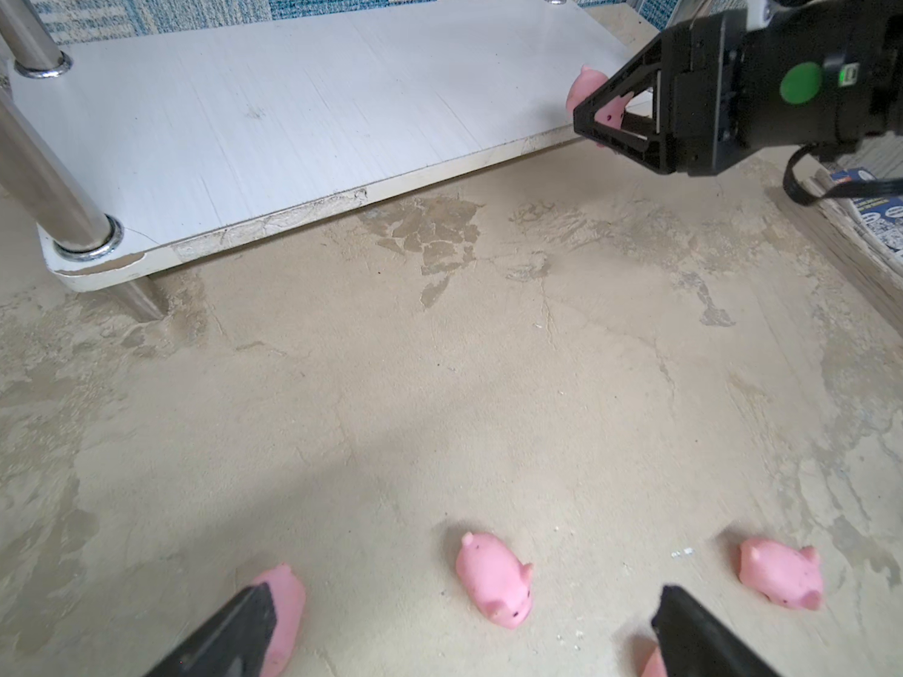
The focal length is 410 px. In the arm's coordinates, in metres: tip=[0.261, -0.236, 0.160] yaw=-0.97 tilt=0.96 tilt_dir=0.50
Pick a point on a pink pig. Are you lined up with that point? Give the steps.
Pink pig: pixel (497, 582)
Where the gripper would land if lowered straight down: (423, 569)
Error right in the picture ≈ 0.036 m
Error up in the picture ≈ -0.005 m
Picture right, in the arm's axes = (cos(yaw), sin(yaw)) = (cos(-0.97), sin(-0.97)) = (0.565, -0.825)
Picture up, in the arm's axes = (-sin(yaw), cos(yaw)) = (0.825, 0.565)
Move = error right × picture right + error up × picture up = 0.036 × (0.565, -0.825) + (-0.005) × (0.825, 0.565) = (0.016, -0.033) m
Goal = tip + move = (0.261, -0.236) + (0.016, -0.033) = (0.277, -0.269) m
Length of the move = √(0.016² + (-0.033)²) = 0.037 m
Lined up (within 0.02 m)? 0.037 ≥ 0.02, so no
